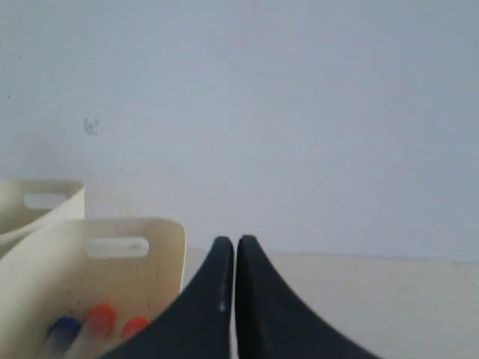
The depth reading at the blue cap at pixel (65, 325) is four hundred fifty-eight millimetres.
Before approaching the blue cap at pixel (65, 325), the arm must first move two hundred nine millimetres to the left and two hundred seventy-six millimetres down.
